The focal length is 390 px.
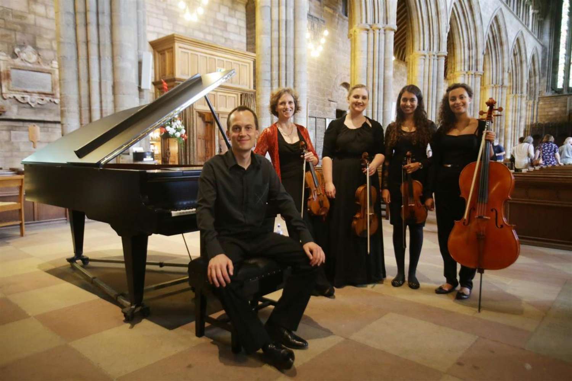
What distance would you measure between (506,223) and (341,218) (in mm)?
1189

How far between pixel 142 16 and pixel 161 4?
394 cm

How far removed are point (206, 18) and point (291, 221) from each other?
443 inches

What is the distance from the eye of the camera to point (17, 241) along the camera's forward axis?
16.0 ft

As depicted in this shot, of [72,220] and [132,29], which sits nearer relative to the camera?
[72,220]

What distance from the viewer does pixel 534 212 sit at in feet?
16.6

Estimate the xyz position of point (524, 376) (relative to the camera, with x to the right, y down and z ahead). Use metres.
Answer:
(1.17, 0.92, 1.90)

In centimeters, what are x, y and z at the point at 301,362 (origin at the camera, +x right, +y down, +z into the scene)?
(8, 90, 203)

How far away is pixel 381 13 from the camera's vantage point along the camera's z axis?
11539 millimetres

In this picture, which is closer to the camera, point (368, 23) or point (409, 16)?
point (368, 23)

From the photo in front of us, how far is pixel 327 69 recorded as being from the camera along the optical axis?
14.9 metres

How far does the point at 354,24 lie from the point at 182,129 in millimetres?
7086

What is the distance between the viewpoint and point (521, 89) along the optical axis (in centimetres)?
2505

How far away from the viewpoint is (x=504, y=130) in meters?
25.1

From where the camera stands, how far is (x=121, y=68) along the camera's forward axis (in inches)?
258

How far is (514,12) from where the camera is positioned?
2302cm

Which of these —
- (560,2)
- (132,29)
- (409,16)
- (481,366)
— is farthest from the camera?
(560,2)

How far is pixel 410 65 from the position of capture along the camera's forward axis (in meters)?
14.4

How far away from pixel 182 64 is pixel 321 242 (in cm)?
851

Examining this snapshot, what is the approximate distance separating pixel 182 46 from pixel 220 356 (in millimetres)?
9632

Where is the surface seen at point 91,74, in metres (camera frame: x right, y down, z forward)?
(-3.21, -1.92, 6.38)

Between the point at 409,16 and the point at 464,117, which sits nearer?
the point at 464,117

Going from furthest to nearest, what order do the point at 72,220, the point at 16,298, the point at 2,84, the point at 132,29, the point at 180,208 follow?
the point at 2,84, the point at 132,29, the point at 72,220, the point at 16,298, the point at 180,208
